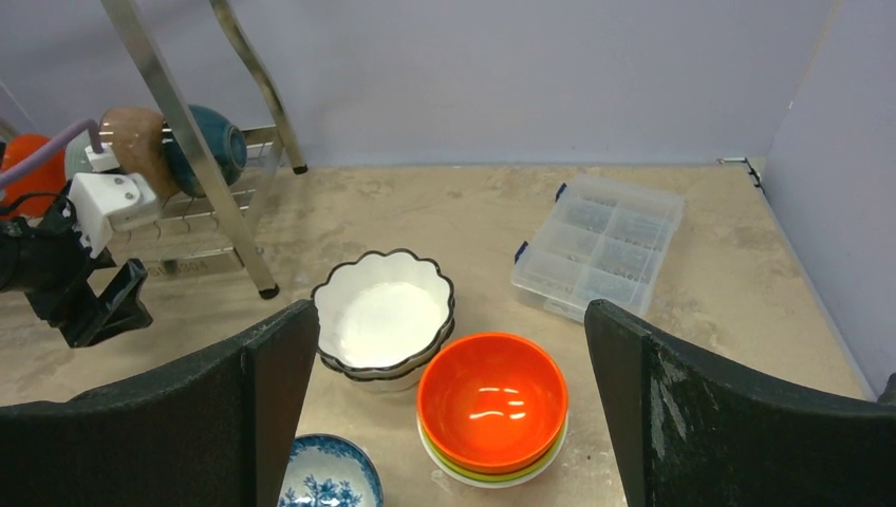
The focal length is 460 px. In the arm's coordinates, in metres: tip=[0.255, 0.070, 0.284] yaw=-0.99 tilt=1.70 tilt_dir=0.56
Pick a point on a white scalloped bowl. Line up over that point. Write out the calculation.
White scalloped bowl: at (384, 298)
Where the gripper would land: below the image
Offset right in the image ~ -0.099 m
Offset up in the image ~ 0.224 m
Image right, in the arm's axes = (cos(yaw), sin(yaw)) = (cos(-0.99), sin(-0.99)) = (0.549, -0.836)
Image up, in the arm's axes = (-sin(yaw), cos(yaw)) = (0.836, 0.549)
Move = offset right * image right + offset up * image up = -0.099 * (0.549, -0.836) + 0.224 * (0.836, 0.549) = (0.133, 0.206) m
Target = tip + move = (0.255, 0.070) + (0.133, 0.206) = (0.388, 0.276) m
Length of the move = sqrt(0.133**2 + 0.206**2) = 0.245 m
Lined up to begin with (within 0.02 m)? 0.245 >= 0.02, so no
